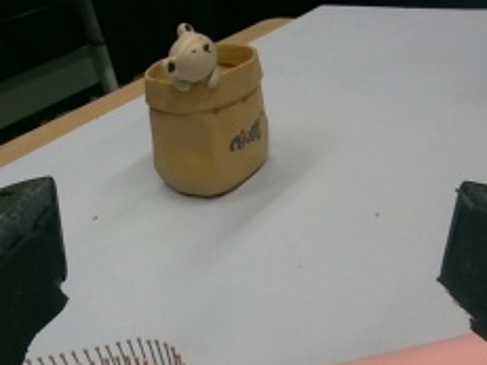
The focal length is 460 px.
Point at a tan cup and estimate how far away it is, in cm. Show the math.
Pixel: (207, 121)
Endpoints: (152, 128), (265, 114)
Span in pixels = sqrt((265 - 152)**2 + (128 - 114)**2) = 114 px
Physical span ~ 7.5 cm
Depth = focal length * physical span / span in pixels = 460 * 7.5 / 114 = 30.3 cm
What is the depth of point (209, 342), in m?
0.212
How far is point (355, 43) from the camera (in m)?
0.523
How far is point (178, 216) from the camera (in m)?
0.298
